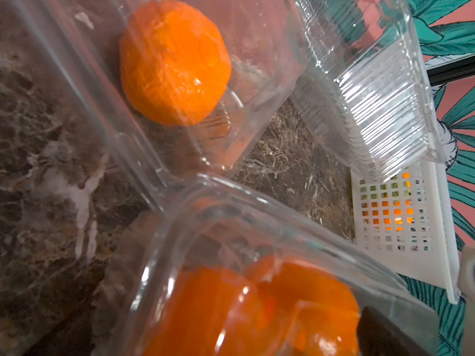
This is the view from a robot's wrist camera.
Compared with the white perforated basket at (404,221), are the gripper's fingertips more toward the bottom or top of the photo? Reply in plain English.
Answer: The gripper's fingertips are closer to the bottom edge than the white perforated basket at (404,221).
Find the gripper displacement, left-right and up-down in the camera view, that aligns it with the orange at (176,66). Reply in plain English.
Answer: Roughly 2.1 cm to the left and 7.1 cm up.
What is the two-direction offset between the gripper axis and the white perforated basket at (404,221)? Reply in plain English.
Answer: The sideways and vertical offset from the gripper's axis to the white perforated basket at (404,221) is 22.6 cm to the right and 11.8 cm down.
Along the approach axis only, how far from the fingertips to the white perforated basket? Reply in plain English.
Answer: 20.8 cm ahead.
